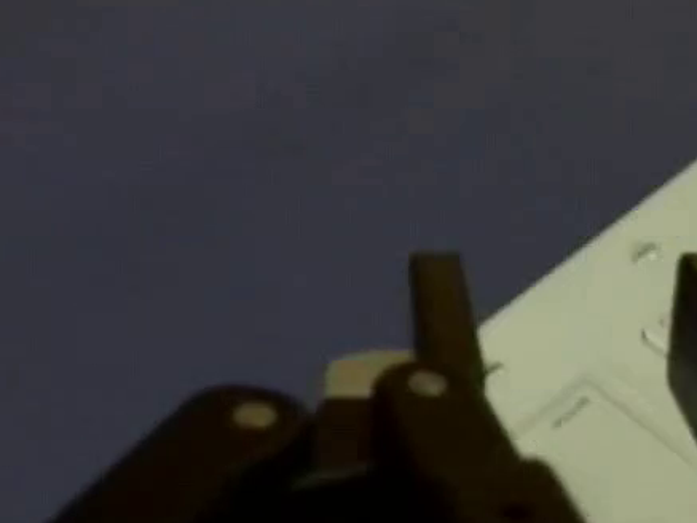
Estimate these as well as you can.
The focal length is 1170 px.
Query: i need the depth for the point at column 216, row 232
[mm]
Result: 357 millimetres
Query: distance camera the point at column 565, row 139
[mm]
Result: 343 millimetres
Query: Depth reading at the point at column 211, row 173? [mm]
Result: 378 millimetres
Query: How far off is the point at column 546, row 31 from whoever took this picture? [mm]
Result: 383 millimetres
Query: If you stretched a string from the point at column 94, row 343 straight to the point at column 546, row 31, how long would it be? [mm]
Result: 176 millimetres
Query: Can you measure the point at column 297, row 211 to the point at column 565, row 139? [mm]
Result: 83 millimetres
